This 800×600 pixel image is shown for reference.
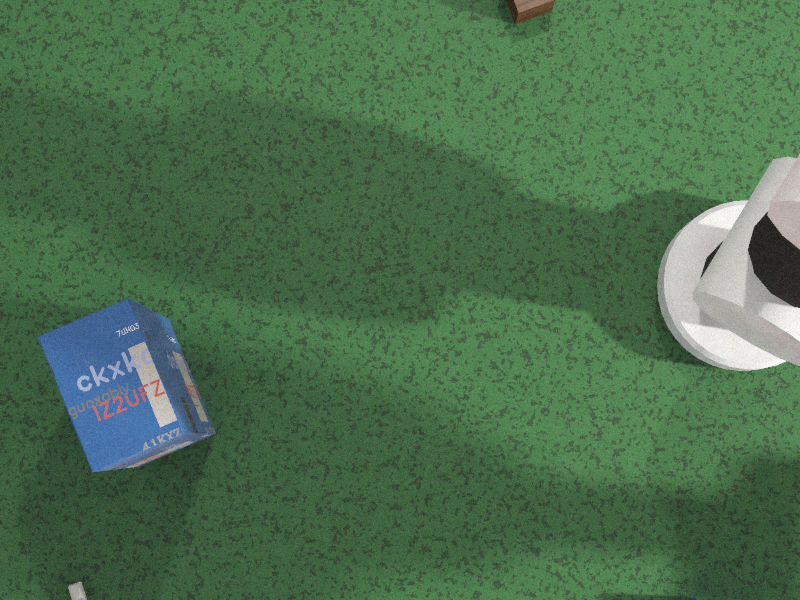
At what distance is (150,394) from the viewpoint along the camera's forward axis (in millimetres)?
922

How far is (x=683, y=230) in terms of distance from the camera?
1.074 m

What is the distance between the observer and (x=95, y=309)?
1.098 m

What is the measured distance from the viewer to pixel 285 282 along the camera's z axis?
1100 millimetres

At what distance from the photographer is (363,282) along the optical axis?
1101mm

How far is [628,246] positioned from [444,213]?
0.482 ft

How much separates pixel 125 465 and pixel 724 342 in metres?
0.453

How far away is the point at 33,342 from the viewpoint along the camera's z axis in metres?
1.095

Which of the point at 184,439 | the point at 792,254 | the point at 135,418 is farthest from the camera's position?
the point at 184,439

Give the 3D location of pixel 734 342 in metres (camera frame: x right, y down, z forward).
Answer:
(0.253, 0.032, 1.063)

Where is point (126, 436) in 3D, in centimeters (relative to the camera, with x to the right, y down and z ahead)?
(-17.9, 8.9, 91.9)

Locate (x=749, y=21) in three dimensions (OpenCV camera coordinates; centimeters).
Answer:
(27.9, -22.3, 112.3)

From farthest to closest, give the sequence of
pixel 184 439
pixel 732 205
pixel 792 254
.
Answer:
1. pixel 732 205
2. pixel 184 439
3. pixel 792 254

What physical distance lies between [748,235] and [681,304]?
0.153 metres

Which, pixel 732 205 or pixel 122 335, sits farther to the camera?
pixel 732 205

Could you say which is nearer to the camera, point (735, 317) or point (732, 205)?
point (735, 317)

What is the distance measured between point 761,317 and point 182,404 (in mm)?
392

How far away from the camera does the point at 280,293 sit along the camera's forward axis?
110.0cm

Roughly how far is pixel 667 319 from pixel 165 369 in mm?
389

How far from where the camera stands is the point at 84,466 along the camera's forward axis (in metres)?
1.086

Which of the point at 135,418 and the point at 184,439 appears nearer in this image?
the point at 135,418

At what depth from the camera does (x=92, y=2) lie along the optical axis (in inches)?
44.14

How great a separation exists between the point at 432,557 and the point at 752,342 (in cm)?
29.5
